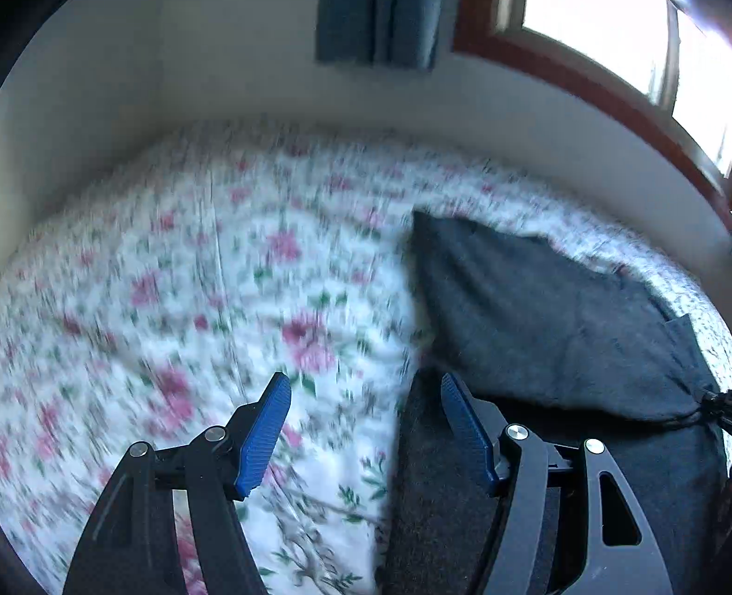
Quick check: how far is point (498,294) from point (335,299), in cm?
Around 13.0cm.
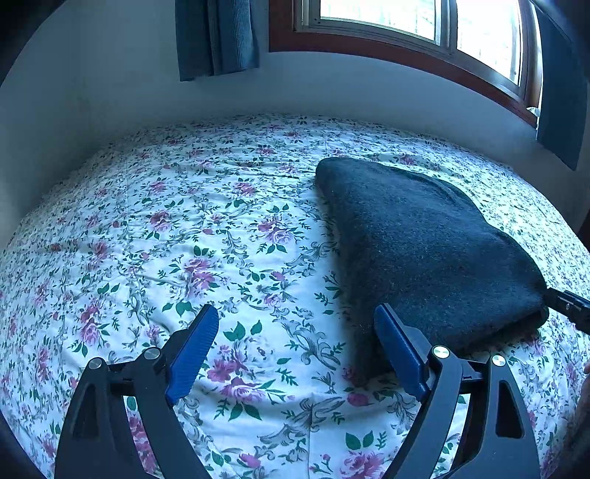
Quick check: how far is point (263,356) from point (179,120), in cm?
Around 83.6cm.
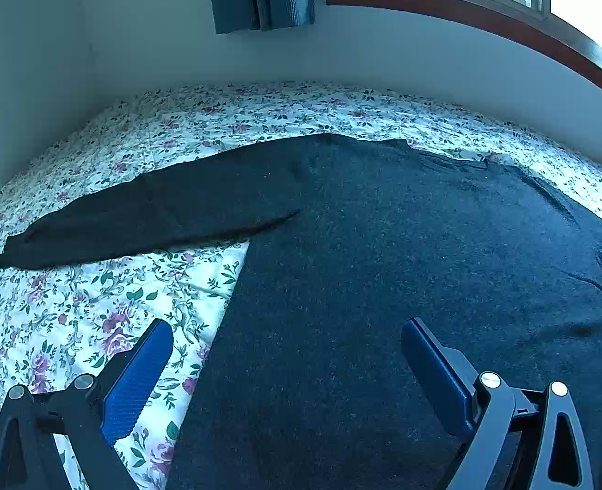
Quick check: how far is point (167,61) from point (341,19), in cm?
Around 53.6cm.
